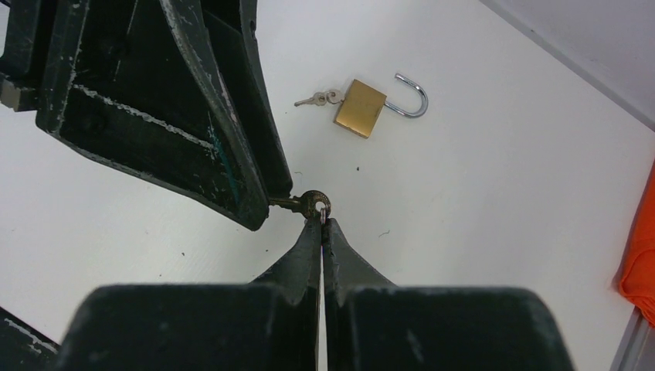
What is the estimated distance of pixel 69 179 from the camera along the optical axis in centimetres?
38.4

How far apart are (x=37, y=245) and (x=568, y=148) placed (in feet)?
2.344

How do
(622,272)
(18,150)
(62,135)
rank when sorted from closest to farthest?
1. (62,135)
2. (18,150)
3. (622,272)

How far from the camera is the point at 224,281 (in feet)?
1.294

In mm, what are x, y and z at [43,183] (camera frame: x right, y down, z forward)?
(-324, -4, 380)

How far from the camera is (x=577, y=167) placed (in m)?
0.500

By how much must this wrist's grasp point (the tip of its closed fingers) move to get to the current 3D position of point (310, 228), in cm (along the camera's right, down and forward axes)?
(-0.4, -0.1, -2.4)

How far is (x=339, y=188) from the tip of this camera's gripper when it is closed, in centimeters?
28.6

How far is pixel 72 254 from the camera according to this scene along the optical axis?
0.373m

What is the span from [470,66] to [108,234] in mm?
537

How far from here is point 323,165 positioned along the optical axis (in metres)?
0.436

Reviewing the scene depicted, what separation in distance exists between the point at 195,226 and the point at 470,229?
1.180 ft

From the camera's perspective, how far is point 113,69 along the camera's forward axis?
120 millimetres

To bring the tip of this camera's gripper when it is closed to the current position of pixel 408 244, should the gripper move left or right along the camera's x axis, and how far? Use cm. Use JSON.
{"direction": "right", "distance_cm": 11.1}

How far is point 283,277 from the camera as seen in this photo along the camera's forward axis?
0.081m

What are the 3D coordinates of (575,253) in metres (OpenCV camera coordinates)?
(0.360, 0.096, 0.477)

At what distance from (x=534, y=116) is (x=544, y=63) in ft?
0.306

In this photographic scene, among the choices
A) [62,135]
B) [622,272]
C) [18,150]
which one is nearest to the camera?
[62,135]

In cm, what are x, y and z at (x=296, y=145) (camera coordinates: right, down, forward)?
(-3.8, -5.3, 43.5)

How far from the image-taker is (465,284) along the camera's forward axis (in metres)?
0.442

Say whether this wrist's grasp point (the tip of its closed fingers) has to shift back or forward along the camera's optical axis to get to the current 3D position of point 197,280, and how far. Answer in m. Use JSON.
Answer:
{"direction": "forward", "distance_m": 0.244}

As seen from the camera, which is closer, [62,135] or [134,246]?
[62,135]

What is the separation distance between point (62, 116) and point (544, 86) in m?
0.602

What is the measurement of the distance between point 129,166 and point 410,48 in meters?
0.454

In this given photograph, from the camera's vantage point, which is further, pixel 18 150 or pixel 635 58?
pixel 635 58

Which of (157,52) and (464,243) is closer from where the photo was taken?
(157,52)

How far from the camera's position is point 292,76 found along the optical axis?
449 mm
